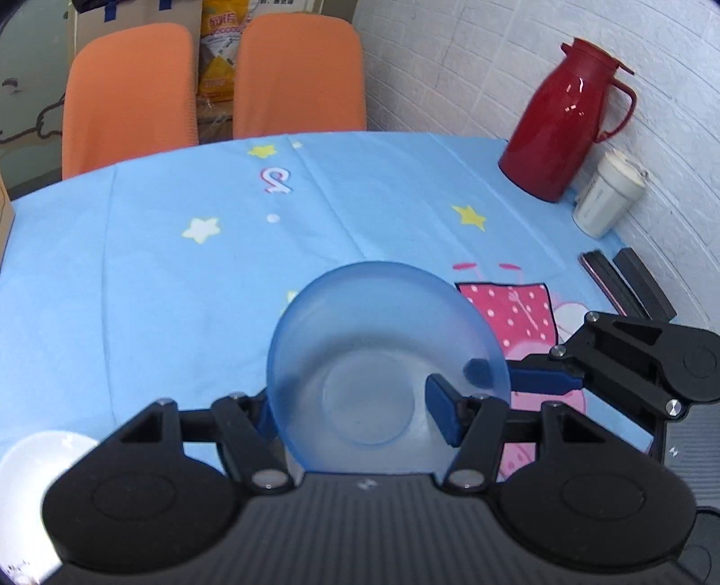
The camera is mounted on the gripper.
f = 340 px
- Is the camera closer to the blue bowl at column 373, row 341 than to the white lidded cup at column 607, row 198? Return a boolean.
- True
